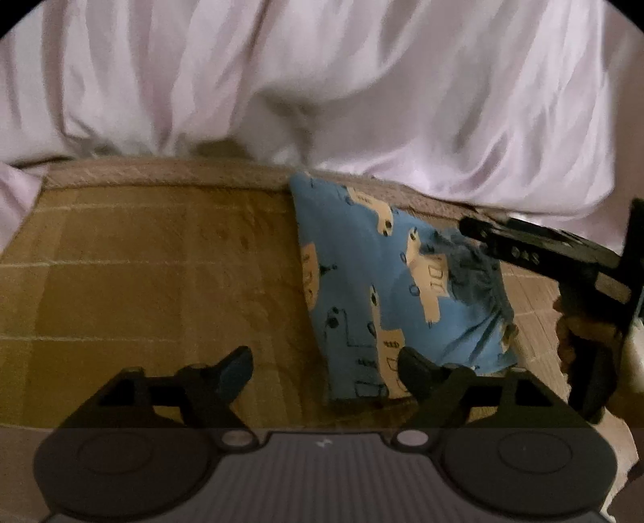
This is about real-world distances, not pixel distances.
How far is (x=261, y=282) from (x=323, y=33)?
0.691 feet

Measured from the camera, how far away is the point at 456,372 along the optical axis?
0.306 feet

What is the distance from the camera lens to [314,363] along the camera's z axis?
0.191 m

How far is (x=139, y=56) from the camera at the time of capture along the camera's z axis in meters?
0.181

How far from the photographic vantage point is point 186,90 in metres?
0.236

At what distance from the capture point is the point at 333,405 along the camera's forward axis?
0.578 ft

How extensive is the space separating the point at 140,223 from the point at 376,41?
25.0 centimetres

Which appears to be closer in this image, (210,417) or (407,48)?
(210,417)

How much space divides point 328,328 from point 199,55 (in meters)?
0.279

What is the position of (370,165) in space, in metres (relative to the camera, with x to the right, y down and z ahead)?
(0.058, -0.145, 0.364)

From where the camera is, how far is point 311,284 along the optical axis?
0.201m

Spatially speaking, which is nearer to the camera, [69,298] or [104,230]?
[69,298]

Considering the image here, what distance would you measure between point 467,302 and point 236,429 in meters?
0.221

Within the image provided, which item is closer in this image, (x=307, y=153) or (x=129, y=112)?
(x=129, y=112)

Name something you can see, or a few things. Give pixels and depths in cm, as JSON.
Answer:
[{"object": "woven mat", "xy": [153, 257], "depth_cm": 19.4}, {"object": "draped sheet", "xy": [362, 88], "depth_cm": 23.2}]

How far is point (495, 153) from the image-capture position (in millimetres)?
331

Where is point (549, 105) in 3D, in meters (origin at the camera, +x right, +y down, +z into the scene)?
(0.300, -0.231, 0.262)

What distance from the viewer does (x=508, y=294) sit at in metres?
0.329
